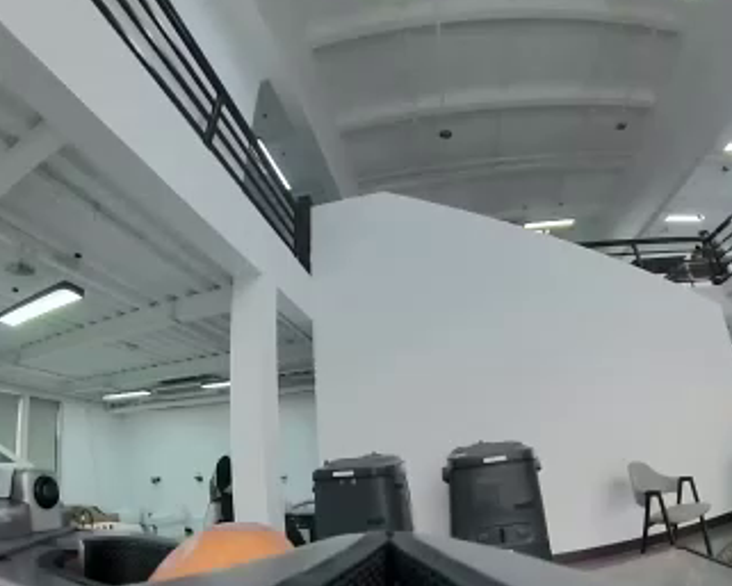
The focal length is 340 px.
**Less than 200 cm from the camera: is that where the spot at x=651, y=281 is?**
no

